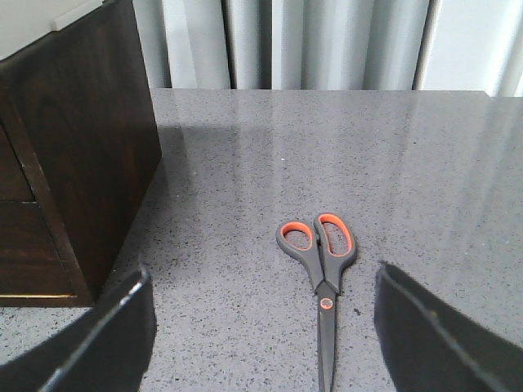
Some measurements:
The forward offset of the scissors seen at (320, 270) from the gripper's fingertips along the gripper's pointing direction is 21.4 centimetres.
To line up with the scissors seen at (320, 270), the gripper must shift right.
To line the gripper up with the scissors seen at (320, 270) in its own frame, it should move 5.3 centimetres to the right and 12.7 centimetres down.
